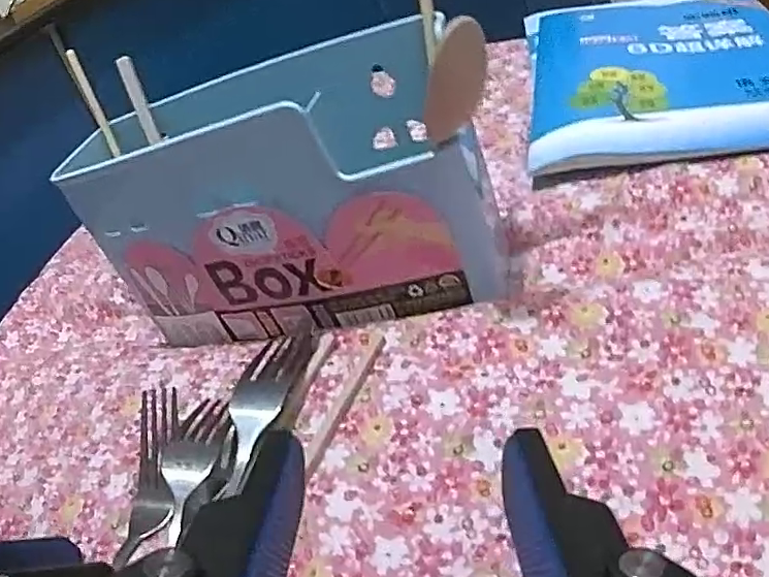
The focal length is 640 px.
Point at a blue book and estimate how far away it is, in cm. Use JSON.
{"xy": [681, 74], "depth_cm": 35.5}
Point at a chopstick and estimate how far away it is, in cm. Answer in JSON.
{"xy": [365, 363], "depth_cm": 25.7}
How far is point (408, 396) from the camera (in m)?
0.236
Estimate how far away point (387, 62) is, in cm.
26.6
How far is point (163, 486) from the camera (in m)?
0.240
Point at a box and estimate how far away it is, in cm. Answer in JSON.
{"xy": [291, 200], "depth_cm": 24.6}
